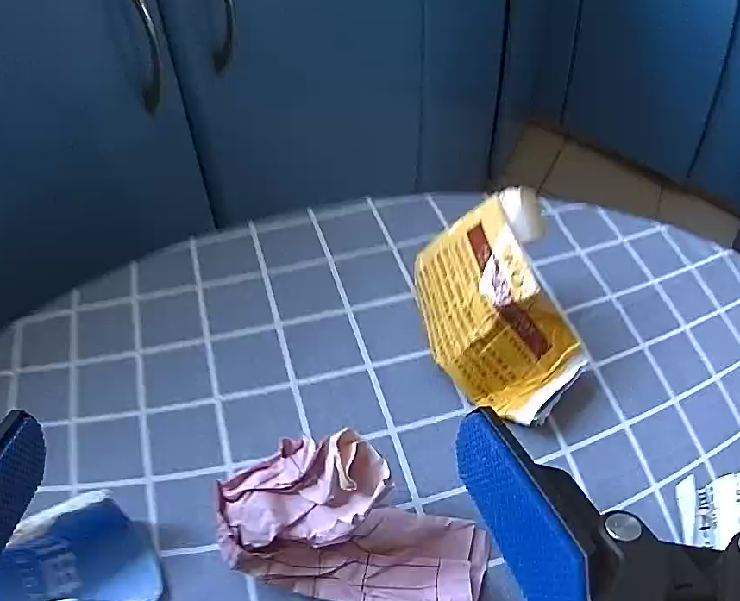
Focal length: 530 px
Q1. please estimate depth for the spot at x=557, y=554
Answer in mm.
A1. 76mm

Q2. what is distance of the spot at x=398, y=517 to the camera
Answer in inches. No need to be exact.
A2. 6in

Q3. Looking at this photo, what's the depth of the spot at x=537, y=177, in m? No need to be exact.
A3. 1.24m

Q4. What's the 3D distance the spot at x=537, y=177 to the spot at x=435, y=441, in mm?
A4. 1192mm

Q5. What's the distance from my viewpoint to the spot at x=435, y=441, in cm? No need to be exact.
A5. 17cm

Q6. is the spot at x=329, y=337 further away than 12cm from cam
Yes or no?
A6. yes

